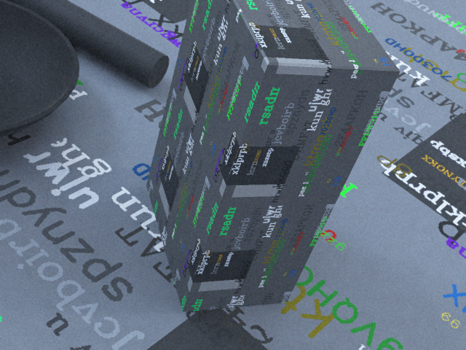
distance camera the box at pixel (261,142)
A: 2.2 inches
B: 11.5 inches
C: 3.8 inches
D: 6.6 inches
B
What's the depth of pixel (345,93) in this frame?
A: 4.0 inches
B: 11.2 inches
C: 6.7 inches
B
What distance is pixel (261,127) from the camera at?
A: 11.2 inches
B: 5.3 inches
A
